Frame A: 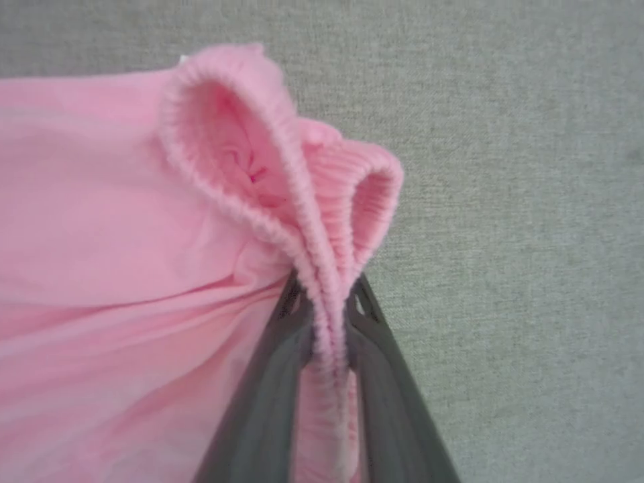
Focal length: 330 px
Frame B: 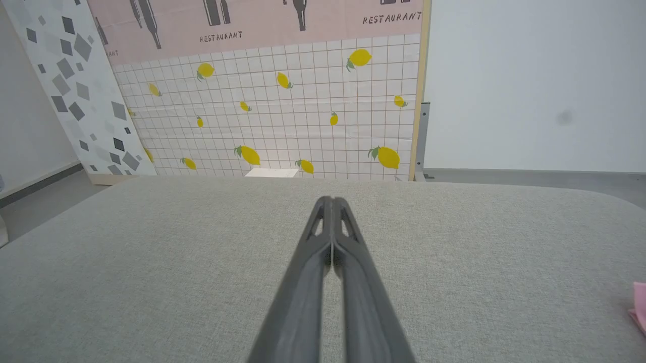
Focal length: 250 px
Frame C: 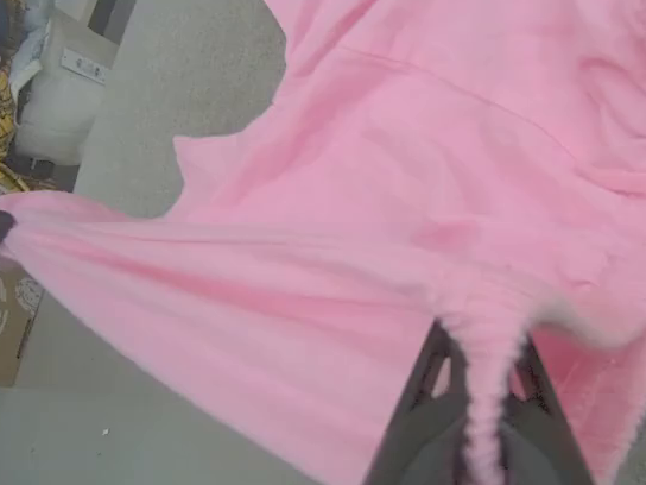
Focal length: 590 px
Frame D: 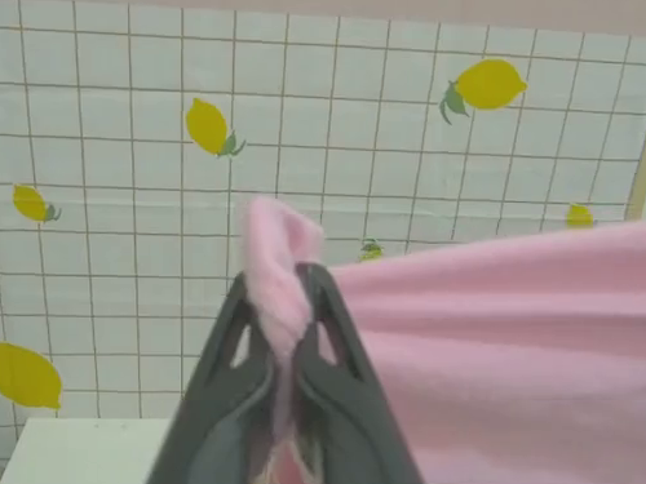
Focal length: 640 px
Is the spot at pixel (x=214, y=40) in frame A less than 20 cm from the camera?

Yes.

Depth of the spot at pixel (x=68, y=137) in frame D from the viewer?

61.2 cm.

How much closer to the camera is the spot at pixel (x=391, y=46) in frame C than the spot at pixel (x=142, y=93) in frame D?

37.1 cm.

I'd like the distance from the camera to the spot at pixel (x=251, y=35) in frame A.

11.5 cm.

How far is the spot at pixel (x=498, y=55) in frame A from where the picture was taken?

12.9 cm.

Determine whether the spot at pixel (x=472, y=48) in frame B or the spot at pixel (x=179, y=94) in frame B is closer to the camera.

The spot at pixel (x=472, y=48) in frame B.

